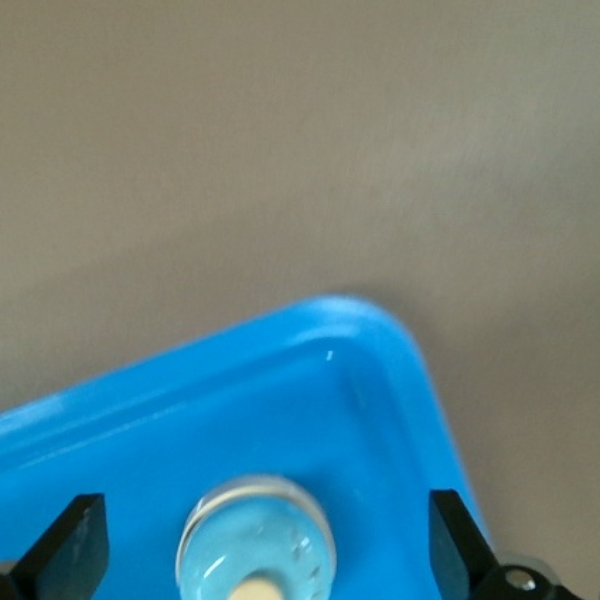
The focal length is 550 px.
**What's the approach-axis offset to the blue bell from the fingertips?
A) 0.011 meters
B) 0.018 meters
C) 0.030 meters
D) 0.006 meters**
C

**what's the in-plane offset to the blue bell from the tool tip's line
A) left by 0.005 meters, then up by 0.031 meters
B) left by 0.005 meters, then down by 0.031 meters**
B

